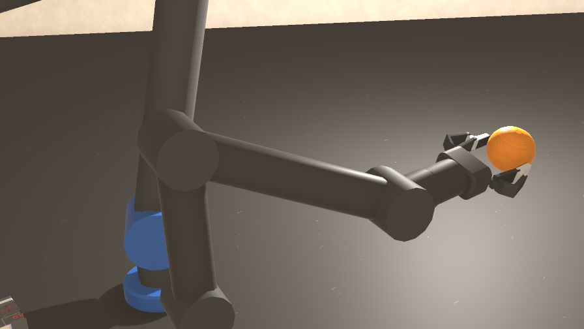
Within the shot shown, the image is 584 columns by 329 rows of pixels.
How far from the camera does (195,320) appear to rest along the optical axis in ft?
3.264

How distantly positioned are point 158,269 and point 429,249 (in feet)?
1.817

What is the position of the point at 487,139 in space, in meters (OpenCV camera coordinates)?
(0.327, -0.042, 1.228)

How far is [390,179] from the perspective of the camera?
103.5 cm

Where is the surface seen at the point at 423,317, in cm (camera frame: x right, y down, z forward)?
(23.0, 26.7, 128.7)

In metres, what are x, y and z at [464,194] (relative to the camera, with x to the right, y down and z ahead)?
(0.263, 0.045, 1.122)

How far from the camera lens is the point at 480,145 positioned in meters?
1.224

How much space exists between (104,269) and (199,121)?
0.856m

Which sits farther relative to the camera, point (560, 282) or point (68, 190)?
point (68, 190)

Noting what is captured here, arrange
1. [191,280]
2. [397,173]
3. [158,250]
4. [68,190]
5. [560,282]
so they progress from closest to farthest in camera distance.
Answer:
[191,280] < [397,173] < [158,250] < [560,282] < [68,190]

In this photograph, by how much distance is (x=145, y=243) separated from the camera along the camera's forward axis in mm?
1279

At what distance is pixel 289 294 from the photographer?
4.492 feet

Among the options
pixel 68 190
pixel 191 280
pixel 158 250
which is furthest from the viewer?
pixel 68 190

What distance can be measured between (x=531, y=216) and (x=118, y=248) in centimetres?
89.7

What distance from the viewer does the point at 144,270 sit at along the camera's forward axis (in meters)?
1.331

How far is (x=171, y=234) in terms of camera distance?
964mm

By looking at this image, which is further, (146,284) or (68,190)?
(68,190)

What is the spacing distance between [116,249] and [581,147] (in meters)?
1.239

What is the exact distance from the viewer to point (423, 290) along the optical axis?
4.475 feet

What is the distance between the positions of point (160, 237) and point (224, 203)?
45.5 centimetres

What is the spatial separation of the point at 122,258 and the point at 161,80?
18.63 inches

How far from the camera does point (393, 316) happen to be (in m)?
1.292

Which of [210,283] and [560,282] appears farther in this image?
[560,282]
